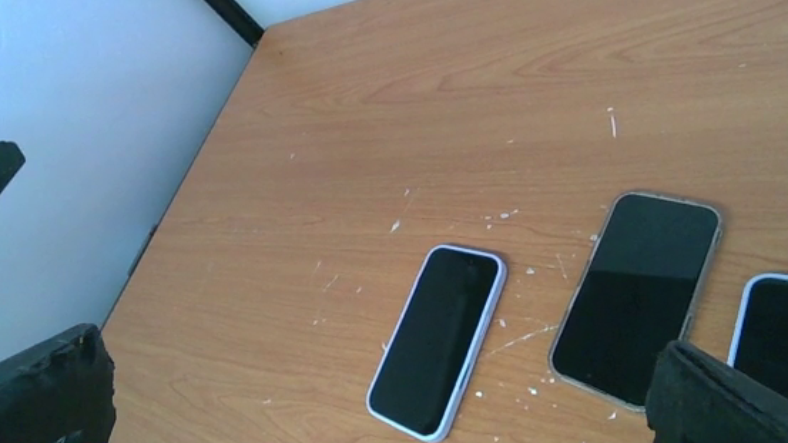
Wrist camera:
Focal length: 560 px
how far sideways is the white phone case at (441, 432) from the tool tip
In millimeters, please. 43 mm right.
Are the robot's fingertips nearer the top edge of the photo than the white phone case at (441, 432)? Yes.
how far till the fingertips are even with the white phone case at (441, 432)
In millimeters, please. 195 mm.
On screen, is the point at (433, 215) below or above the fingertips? Above.
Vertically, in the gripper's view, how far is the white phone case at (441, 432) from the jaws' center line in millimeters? 281 mm down.
